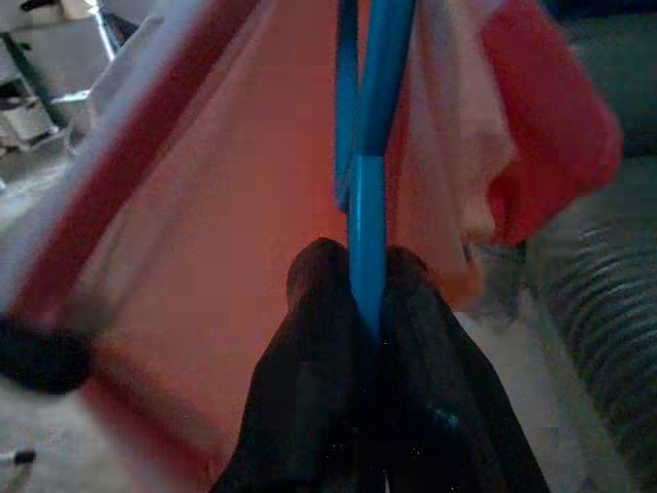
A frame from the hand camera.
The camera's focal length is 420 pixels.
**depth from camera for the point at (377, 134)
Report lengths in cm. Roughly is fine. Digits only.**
8

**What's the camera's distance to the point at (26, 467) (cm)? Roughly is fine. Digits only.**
88

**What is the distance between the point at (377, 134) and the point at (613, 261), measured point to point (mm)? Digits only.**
566

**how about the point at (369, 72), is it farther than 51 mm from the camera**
Yes

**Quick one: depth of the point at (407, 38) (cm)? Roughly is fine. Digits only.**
7

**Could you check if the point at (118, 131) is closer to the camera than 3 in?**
No

